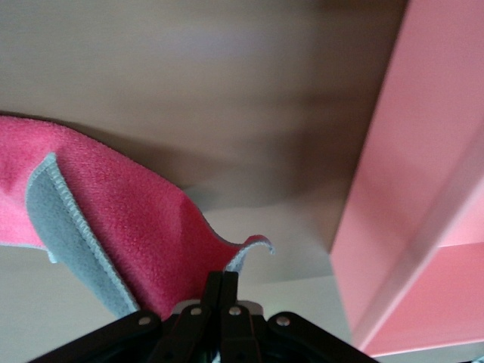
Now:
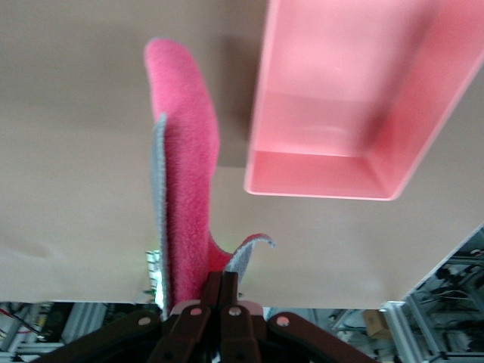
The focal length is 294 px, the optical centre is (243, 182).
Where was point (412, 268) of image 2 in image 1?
out of view
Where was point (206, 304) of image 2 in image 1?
on the gripper
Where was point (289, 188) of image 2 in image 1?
[416, 333]
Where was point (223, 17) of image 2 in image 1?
[299, 99]
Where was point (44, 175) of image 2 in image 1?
[34, 330]
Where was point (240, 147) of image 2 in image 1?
[315, 257]
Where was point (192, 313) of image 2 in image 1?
on the gripper
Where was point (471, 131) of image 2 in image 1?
out of view
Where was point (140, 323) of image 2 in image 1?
on the gripper
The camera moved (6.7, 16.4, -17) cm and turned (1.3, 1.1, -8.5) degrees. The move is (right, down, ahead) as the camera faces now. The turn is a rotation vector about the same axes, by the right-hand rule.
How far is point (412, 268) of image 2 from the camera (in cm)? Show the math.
In image 1: out of view, so can't triangulate
Depth by eye ≈ 79.3 cm
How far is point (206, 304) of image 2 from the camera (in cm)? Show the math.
In image 1: it moves with the camera, so can't triangulate
Depth by eye ≈ 12.4 cm
